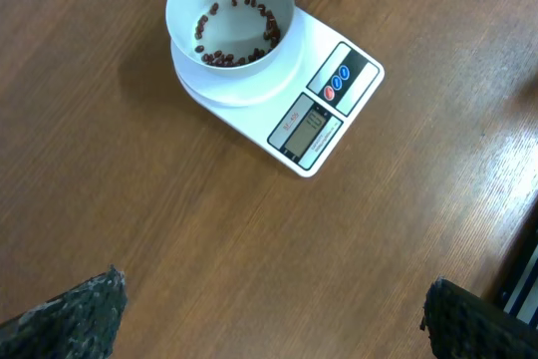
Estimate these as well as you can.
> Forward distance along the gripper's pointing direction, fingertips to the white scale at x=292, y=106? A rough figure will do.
28 cm
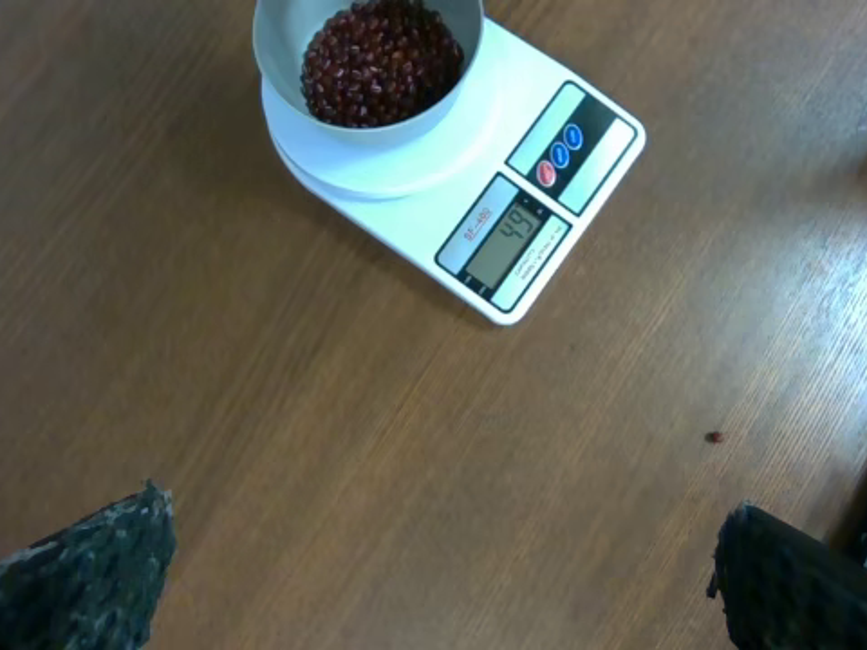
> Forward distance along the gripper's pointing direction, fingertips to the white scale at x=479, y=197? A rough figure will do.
28 cm
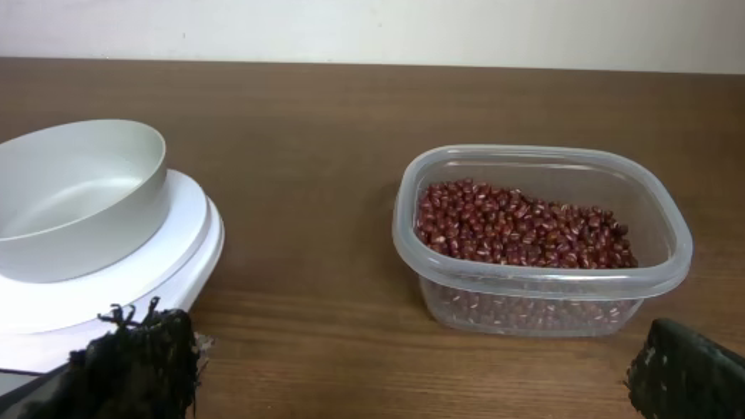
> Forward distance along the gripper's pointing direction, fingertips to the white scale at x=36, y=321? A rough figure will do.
12 cm
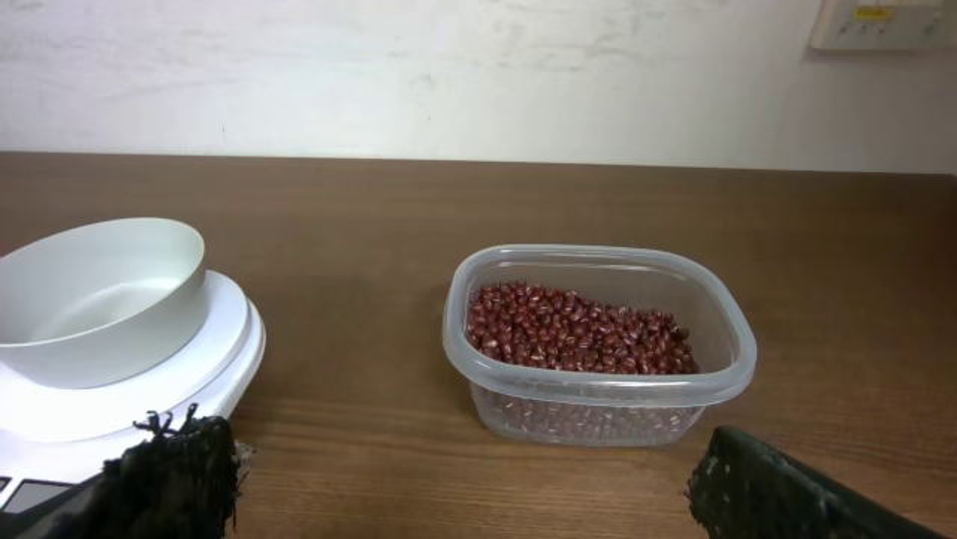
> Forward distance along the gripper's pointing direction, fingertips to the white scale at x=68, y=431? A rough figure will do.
12 cm
